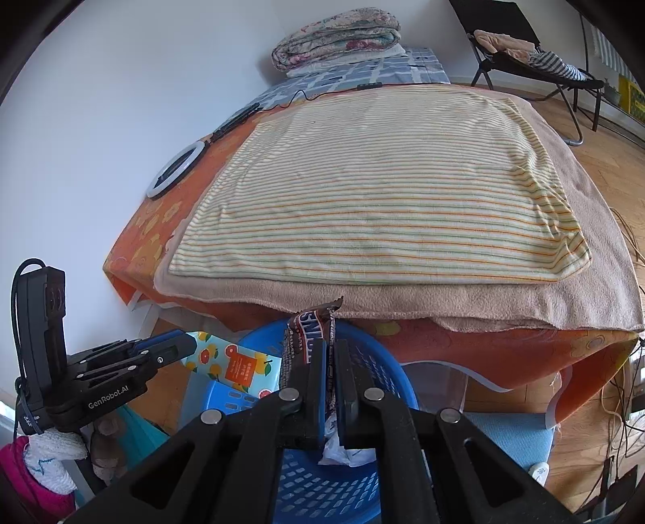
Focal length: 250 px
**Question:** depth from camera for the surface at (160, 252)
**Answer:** 40.0cm.

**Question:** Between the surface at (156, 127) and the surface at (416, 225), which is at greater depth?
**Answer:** The surface at (156, 127).

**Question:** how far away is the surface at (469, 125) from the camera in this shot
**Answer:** 28.2cm.

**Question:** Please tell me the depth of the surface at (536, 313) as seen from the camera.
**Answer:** 14.4cm.

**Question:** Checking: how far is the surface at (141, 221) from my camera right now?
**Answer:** 57.4cm.

